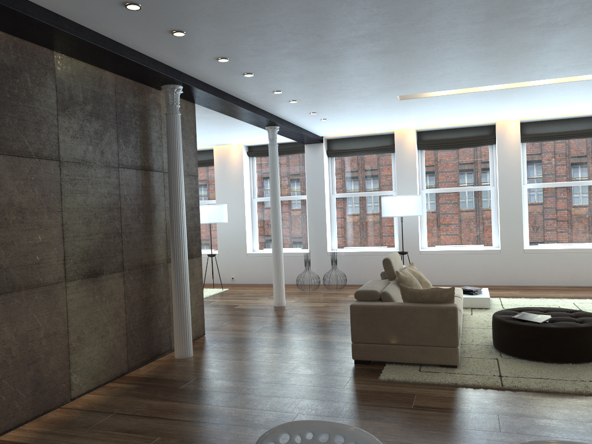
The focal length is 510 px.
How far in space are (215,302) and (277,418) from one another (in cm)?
528

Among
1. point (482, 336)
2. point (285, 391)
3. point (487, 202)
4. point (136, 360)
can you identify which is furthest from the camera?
point (487, 202)

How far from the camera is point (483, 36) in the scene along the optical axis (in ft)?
15.0

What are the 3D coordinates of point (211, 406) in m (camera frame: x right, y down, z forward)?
(-0.67, 1.45, 4.05)

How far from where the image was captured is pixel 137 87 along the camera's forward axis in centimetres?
528

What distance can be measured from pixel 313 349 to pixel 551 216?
20.0ft

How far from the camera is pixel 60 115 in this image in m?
4.27

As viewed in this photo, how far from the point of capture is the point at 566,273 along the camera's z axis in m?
9.05

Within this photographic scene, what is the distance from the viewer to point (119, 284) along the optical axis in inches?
193

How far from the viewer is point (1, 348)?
3.66 meters

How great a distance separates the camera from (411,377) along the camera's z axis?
4.44 metres

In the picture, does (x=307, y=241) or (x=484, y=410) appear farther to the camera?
(x=307, y=241)

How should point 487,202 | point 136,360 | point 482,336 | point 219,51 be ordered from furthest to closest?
point 487,202, point 482,336, point 136,360, point 219,51

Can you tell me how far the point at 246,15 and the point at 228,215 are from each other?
7.48 m

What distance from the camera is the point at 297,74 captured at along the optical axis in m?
5.56

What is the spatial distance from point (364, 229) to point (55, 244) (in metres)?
7.19

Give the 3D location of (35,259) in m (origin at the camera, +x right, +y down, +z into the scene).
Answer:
(-2.02, 0.29, 3.97)

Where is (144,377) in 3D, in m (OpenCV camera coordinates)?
(-1.43, 1.47, 4.84)

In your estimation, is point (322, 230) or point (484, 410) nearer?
point (484, 410)

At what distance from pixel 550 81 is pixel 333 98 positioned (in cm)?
274

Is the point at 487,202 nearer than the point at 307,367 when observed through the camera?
No

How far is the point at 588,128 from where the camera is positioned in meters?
9.13

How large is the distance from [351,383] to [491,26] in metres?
3.26
